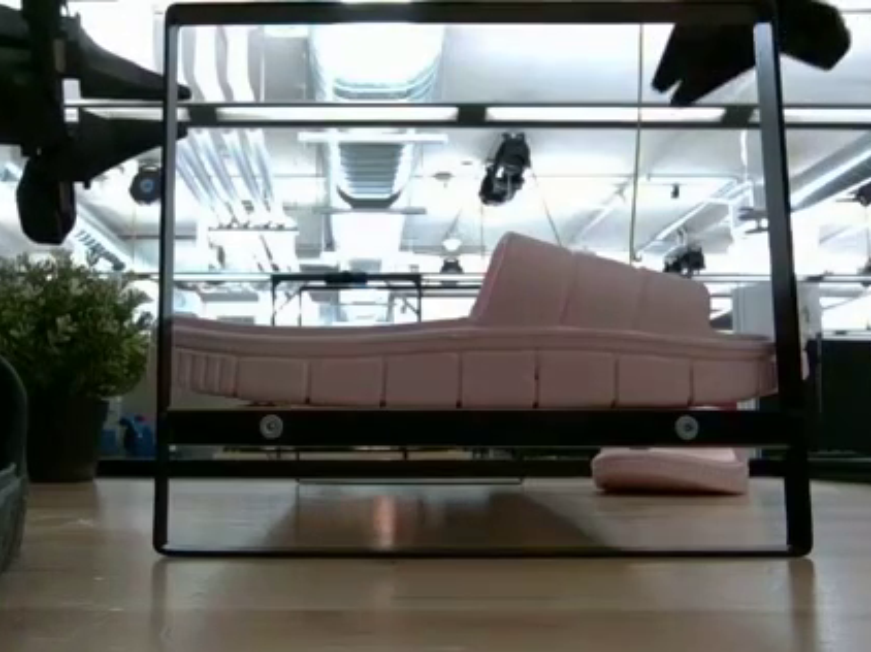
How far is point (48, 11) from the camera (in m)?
0.361
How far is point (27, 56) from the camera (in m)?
0.399
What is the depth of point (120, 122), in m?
0.456
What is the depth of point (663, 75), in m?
0.440
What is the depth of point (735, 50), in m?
0.441
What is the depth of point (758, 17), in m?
0.436
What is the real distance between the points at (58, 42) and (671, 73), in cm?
38.0
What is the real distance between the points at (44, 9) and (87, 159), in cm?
9.2
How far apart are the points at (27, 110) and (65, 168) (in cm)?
4.6
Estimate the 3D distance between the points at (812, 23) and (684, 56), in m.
0.111
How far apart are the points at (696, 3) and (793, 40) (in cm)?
6.9
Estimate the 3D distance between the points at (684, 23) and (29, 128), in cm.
41.2
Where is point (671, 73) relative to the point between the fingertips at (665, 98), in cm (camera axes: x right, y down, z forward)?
-0.5, -0.8, -2.1
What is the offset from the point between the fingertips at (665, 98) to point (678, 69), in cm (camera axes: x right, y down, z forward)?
-0.3, -0.9, -2.4
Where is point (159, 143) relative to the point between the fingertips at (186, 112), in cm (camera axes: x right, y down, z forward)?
-1.8, 2.2, -0.2
